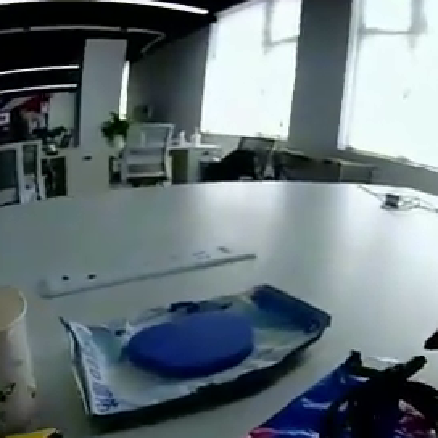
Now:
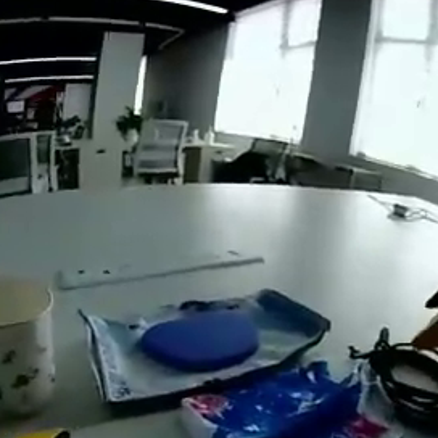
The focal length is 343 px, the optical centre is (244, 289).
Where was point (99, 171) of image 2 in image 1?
[86, 178]
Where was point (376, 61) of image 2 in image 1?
[359, 55]
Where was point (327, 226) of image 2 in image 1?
[320, 219]
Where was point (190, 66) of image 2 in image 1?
[174, 69]
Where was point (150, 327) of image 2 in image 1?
[137, 332]
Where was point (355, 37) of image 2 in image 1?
[337, 32]
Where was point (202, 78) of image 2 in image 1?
[185, 80]
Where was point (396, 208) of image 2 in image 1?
[389, 198]
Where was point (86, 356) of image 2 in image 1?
[69, 367]
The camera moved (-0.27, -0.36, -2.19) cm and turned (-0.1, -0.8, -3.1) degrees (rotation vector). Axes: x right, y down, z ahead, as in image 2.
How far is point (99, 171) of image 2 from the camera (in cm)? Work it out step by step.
In image 1: (86, 178)
Lens distortion: too large to triangulate
Depth: about 265.1 cm
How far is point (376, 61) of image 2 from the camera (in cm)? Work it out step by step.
In image 1: (359, 55)
Lens distortion: too large to triangulate
Depth: about 219.2 cm
